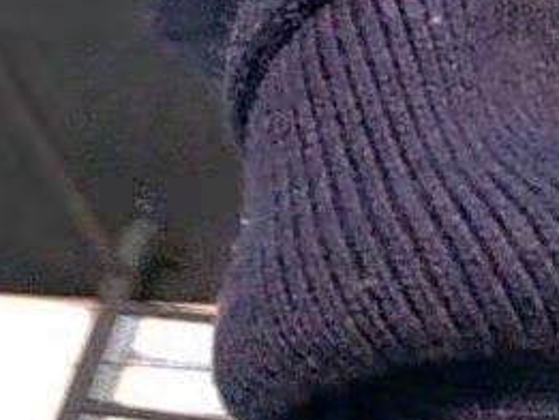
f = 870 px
The surface at <305, 249> — depth?

0.060 meters.

is the surface at <497, 67> closer than 0.098 meters to the camera

Yep.

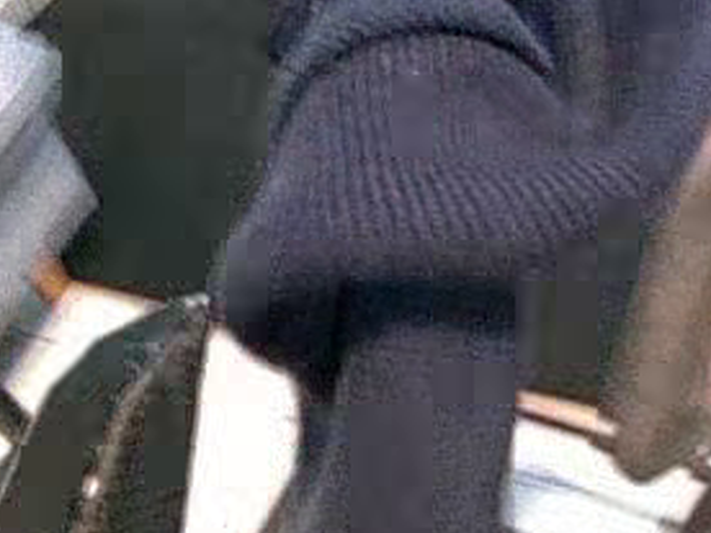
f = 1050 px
The surface at <55, 336> — depth?

1.115 meters.

is the surface at <119, 351> closer than 0.13 meters to the camera

Yep.

